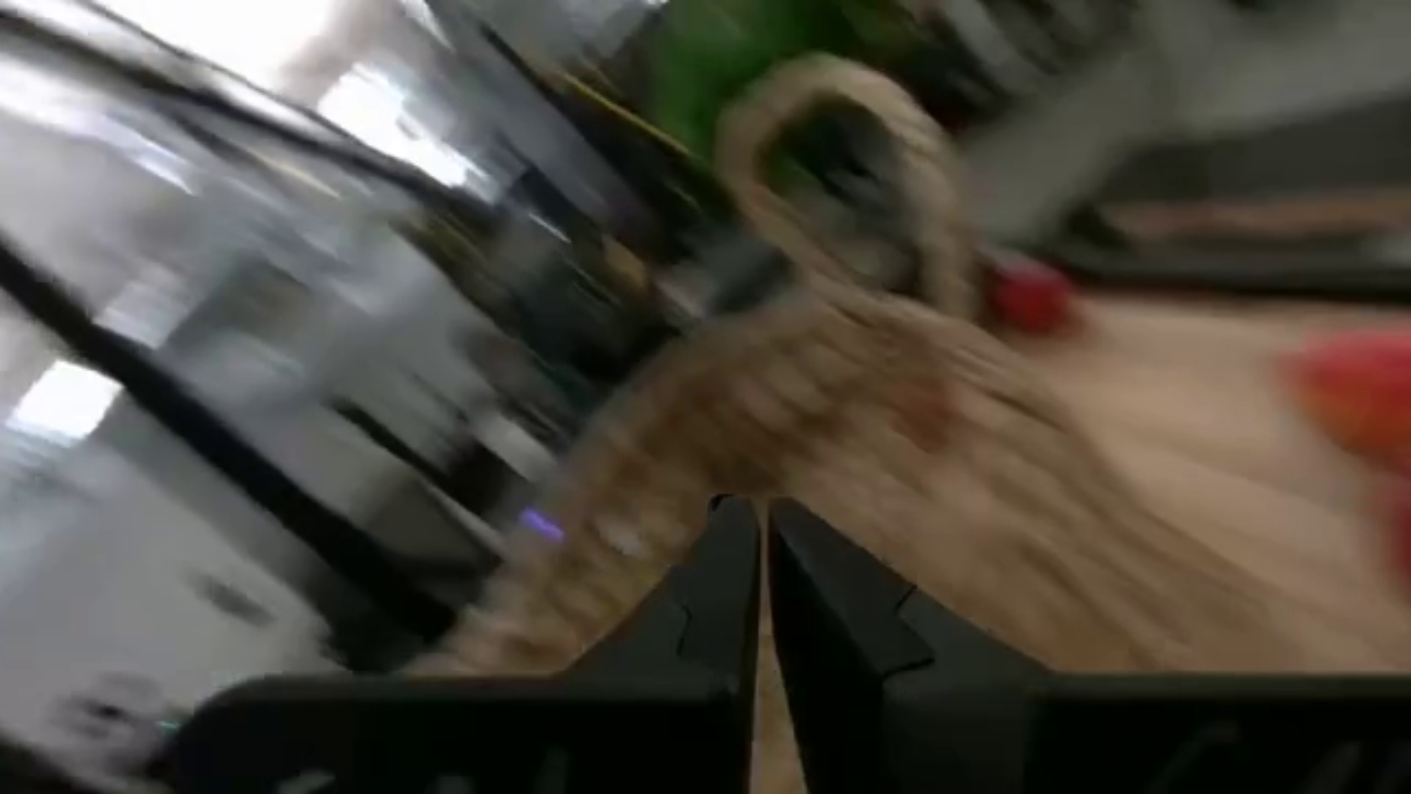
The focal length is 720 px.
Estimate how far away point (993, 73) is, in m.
4.520
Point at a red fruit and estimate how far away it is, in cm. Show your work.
Location: (1030, 296)
Edges: (992, 287), (1071, 306)
Span in the image = √((1071 - 992)² + (306 - 287)²) = 81 px
Real span ≈ 6.8 cm
Distance from the camera = focal length · real span / span in the image = 720 · 6.8 / 81 = 60.4 cm
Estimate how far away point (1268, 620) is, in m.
0.319
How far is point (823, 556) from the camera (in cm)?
8.3
